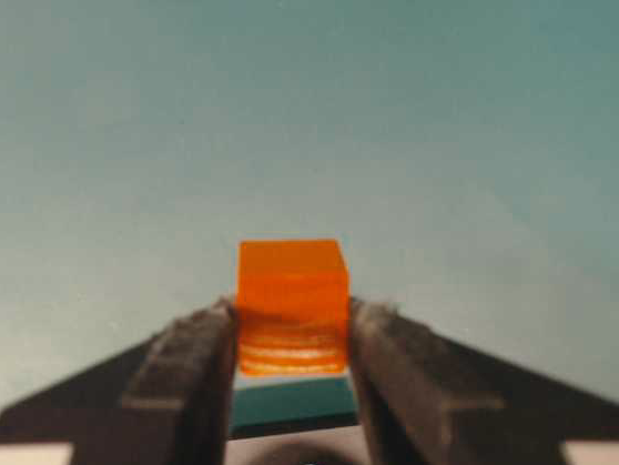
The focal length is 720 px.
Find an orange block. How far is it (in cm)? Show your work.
Pixel: (288, 301)
Edges: (291, 240), (293, 377)
Size in pixels = sqrt((293 - 291)^2 + (377 - 240)^2) = 137 px
Actual size: about 2.9 cm
Distance from the camera = focal length * actual size / size in pixels = 720 * 2.9 / 137 = 15.2 cm
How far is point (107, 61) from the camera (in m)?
0.288
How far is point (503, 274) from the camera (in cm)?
32.0
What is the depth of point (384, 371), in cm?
11.9
